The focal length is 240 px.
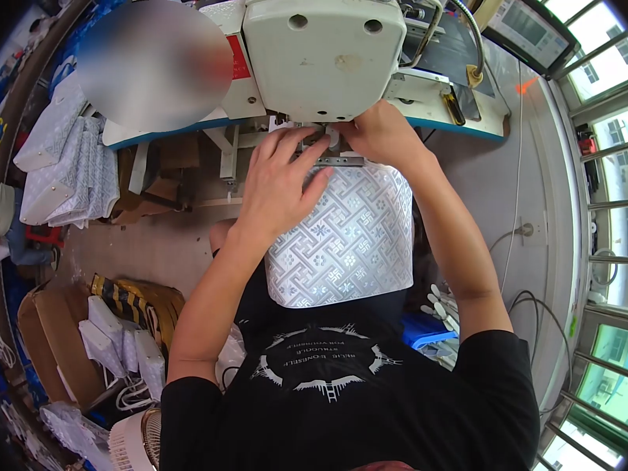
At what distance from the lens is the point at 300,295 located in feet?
1.099

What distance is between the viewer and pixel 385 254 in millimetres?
385

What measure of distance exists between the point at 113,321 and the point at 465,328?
1299 millimetres

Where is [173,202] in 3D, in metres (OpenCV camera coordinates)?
(-0.677, -0.163, 1.032)

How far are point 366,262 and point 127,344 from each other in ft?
3.957

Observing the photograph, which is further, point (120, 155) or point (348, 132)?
point (120, 155)

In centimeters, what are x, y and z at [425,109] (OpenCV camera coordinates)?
(26.6, -30.7, 48.8)

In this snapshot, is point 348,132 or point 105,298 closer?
point 348,132

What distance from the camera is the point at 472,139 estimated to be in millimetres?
668

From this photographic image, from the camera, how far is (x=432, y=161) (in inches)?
10.68

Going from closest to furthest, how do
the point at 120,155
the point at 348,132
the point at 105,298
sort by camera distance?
the point at 348,132, the point at 120,155, the point at 105,298

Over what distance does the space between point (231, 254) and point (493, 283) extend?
0.373m

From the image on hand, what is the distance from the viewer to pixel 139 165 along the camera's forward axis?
0.642 m

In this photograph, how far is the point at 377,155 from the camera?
276mm

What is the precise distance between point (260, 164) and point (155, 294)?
102.8 cm

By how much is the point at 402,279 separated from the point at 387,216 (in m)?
0.135

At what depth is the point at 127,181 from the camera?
59.0cm

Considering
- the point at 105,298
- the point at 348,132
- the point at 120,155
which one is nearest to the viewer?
the point at 348,132

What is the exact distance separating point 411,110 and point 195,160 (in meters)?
0.902

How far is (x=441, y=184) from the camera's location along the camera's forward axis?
271 millimetres

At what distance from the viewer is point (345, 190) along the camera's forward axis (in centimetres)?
34.6

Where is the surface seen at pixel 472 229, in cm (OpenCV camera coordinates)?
(21.1, -0.9, 27.5)
